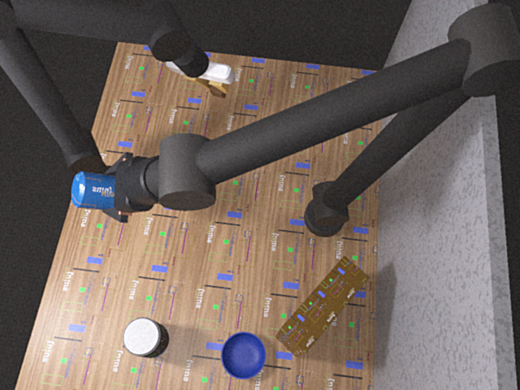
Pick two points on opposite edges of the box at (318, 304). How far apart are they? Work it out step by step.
Physical span ≈ 6.0 cm
Edge pixels: (308, 296), (334, 318)
Span in the image = √((334 − 308)² + (318 − 296)²) = 34 px
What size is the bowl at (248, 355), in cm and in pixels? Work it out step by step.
Physical span ≈ 9.3 cm
Edge pixels: (221, 355), (265, 355)
Span in the image = 265 − 221 = 44 px
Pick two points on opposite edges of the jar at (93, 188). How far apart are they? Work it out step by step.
Physical span ≈ 6.3 cm
Edge pixels: (93, 173), (93, 208)
Span in the image = 208 − 173 = 35 px
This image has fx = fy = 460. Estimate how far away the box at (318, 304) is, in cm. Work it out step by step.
Distance from the camera = focal length × physical span ÷ span in the image = 460 × 6.0 ÷ 34 = 81.2 cm
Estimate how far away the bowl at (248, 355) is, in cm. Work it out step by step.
Distance from the camera = focal length × physical span ÷ span in the image = 460 × 9.3 ÷ 44 = 97.2 cm
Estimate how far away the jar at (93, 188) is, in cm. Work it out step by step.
Distance from the camera = focal length × physical span ÷ span in the image = 460 × 6.3 ÷ 35 = 82.8 cm
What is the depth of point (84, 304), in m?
1.022
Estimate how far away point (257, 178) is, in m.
1.140
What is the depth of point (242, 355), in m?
0.983
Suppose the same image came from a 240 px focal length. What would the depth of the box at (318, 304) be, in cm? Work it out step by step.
Distance from the camera = focal length × physical span ÷ span in the image = 240 × 6.0 ÷ 34 = 42.4 cm
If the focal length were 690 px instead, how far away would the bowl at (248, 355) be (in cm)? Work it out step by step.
Distance from the camera = focal length × physical span ÷ span in the image = 690 × 9.3 ÷ 44 = 145.8 cm
